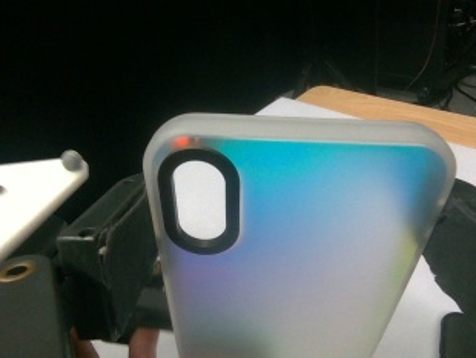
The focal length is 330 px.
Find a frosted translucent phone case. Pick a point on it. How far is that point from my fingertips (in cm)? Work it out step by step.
Where the fingertips would meet: pixel (280, 198), depth ≈ 11.2 cm
Frosted translucent phone case: pixel (284, 291), depth ≈ 9.2 cm
Ahead = object depth − fingertip depth = 9.2 − 11.2 = -2.0 cm
Right of the fingertips ≈ 0.0 cm
Down from the fingertips ≈ 2.4 cm
Straight-line distance = √(ahead² + right² + down²) = √((-2.0)² + 0.0² + 2.4²) = 3.1 cm
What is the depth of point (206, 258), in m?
0.086
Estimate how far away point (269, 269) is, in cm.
8.8
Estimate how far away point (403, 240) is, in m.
0.083
